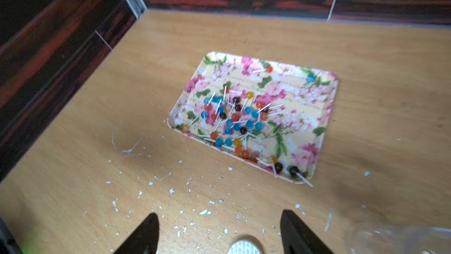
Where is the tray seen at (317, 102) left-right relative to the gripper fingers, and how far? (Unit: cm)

right 18.4 centimetres

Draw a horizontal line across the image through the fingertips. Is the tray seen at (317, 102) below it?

no

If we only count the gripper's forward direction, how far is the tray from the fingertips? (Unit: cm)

23.2 centimetres

